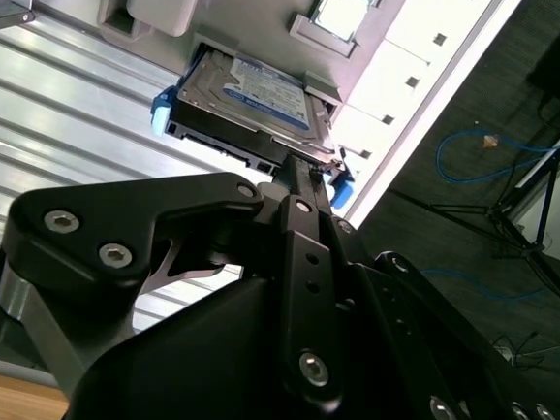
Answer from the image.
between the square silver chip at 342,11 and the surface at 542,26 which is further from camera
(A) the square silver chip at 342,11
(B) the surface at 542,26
B
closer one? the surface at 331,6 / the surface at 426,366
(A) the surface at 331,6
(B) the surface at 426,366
B
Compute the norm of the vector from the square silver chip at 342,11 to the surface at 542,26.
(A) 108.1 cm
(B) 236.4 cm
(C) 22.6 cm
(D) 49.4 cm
A
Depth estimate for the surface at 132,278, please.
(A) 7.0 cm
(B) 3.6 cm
A
